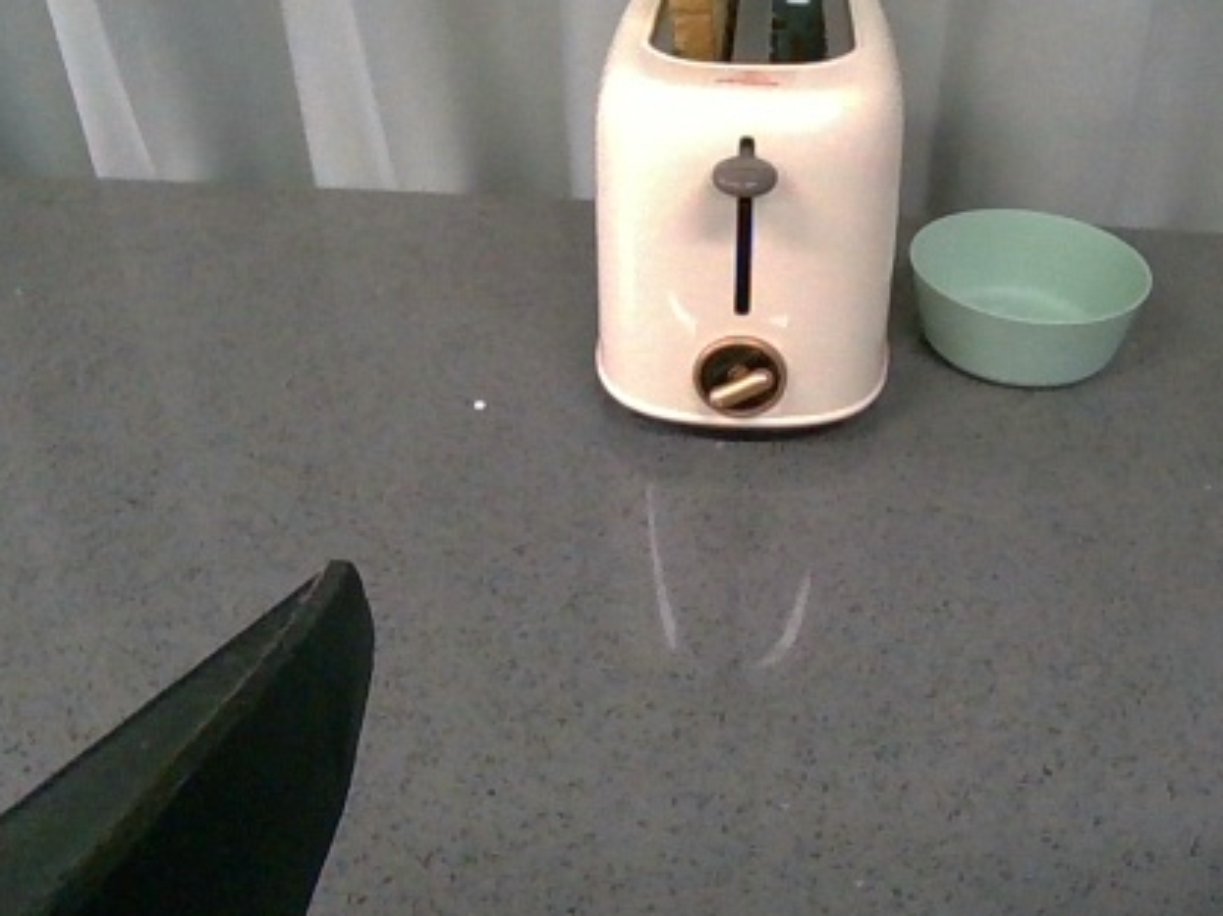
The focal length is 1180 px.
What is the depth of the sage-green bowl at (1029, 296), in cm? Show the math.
Physical size: about 11.4 cm
Edge pixels: (917, 297), (1147, 297)
Apparent size = 1147 - 917 = 230 px
Distance = focal length * physical size / apparent size = 1180 * 11.4 / 230 = 58.5 cm
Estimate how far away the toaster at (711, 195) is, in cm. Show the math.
Physical size: about 12.3 cm
Edge pixels: (596, 195), (897, 195)
Apparent size = 897 - 596 = 301 px
Distance = focal length * physical size / apparent size = 1180 * 12.3 / 301 = 48.2 cm
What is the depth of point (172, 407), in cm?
55.3
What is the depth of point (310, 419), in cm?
54.5
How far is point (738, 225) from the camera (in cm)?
46.2
